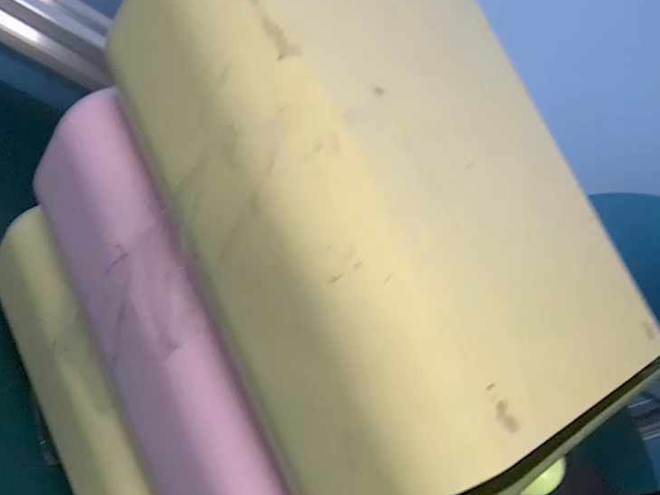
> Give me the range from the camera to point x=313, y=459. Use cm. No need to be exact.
approximately 19cm
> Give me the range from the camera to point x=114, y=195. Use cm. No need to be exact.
approximately 24cm
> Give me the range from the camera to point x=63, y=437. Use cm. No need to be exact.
approximately 28cm
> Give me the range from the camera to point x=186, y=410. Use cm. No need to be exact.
approximately 22cm
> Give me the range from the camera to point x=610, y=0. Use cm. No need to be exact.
approximately 50cm
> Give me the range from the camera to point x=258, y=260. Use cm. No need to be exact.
approximately 20cm
